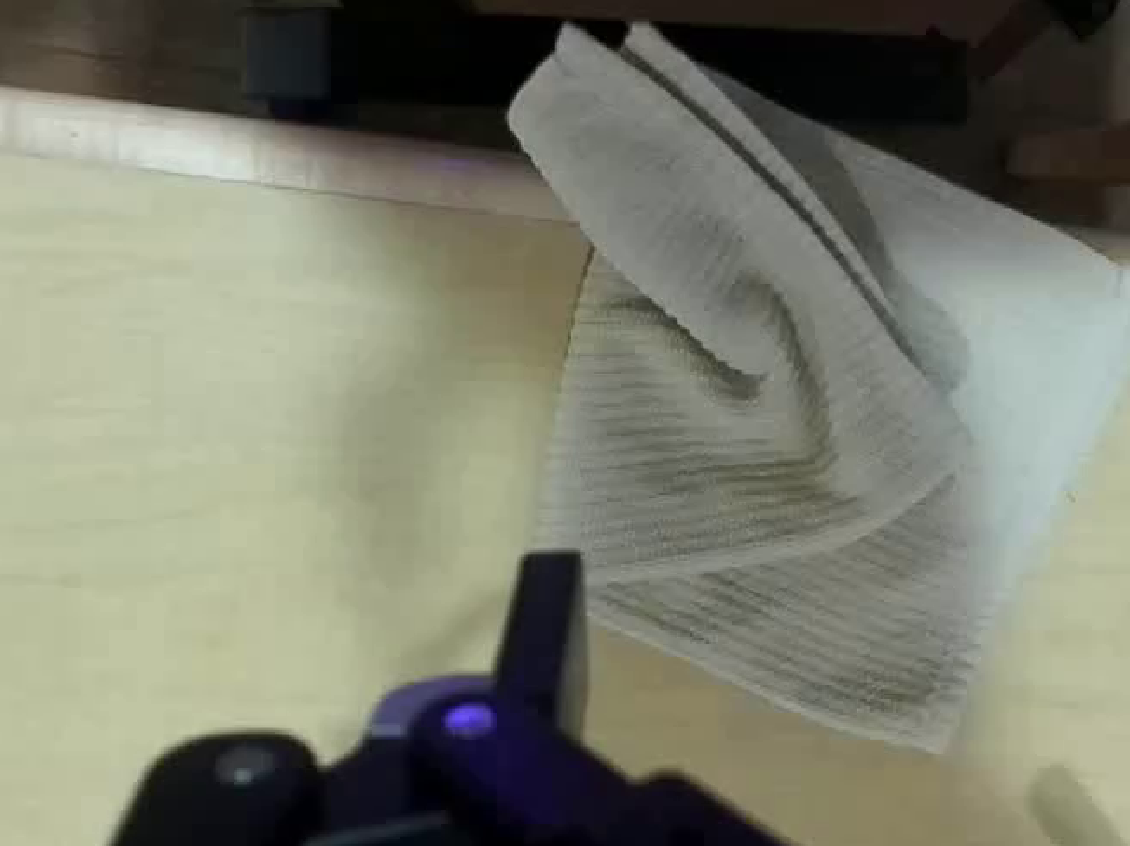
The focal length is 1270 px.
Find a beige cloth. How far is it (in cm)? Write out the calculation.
Location: (855, 341)
Edges: (627, 632), (864, 147)
Size in the image = sqrt((864 - 627)^2 + (632 - 147)^2) = 540 px
True size ≈ 20.9 cm
Depth = focal length * true size / size in the image = 1270 * 20.9 / 540 = 49.2 cm
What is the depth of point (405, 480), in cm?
49.1
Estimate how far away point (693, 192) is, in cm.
46.8
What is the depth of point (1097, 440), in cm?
51.2
